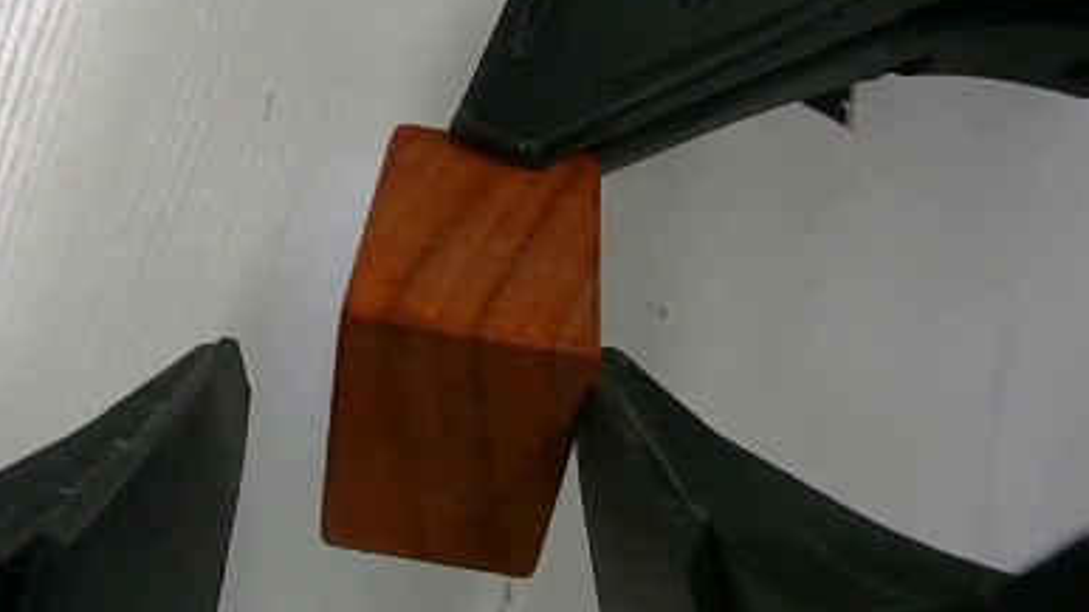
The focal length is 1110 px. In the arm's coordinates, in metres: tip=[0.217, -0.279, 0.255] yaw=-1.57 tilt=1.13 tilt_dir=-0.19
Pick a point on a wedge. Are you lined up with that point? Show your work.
Wedge: at (472, 306)
Where the gripper would land if it went straight down: (403, 372)
Error right in the picture ≈ 0.000 m
Error up in the picture ≈ 0.006 m
Picture right, in the arm's axes = (cos(yaw), sin(yaw)) = (cos(-1.57), sin(-1.57)) = (0.001, -1.000)
Picture up, in the arm's axes = (-sin(yaw), cos(yaw)) = (1.000, 0.001)
Move = error right × picture right + error up × picture up = 0.000 × (0.001, -1.000) + 0.006 × (1.000, 0.001) = (0.006, 0.000) m
Target = tip + move = (0.217, -0.279) + (0.006, 0.000) = (0.223, -0.279) m
Length of the move = √(0.006² + 0.000²) = 0.006 m
Lined up (within 0.02 m)? 0.006 < 0.02, so yes
